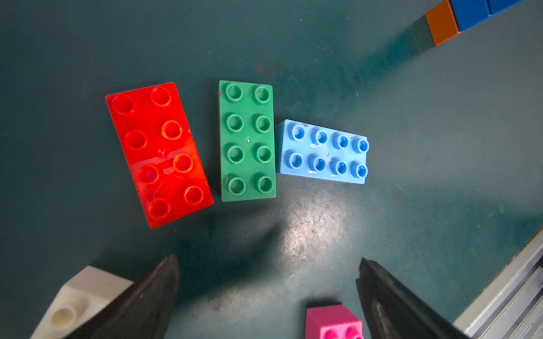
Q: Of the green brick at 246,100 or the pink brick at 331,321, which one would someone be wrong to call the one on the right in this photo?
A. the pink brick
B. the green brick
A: B
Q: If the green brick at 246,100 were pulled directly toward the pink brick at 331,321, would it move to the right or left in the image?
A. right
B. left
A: A
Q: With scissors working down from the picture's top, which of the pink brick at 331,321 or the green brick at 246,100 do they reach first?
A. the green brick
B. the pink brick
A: A
